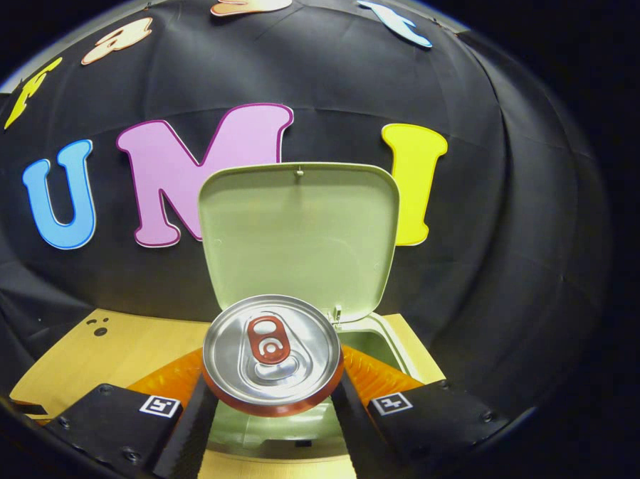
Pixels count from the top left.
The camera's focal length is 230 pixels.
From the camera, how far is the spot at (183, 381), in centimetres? 7 centimetres
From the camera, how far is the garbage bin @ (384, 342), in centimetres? 22 centimetres
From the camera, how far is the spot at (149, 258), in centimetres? 42 centimetres
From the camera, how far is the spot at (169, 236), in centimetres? 40 centimetres
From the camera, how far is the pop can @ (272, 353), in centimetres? 7 centimetres
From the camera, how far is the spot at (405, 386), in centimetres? 8 centimetres
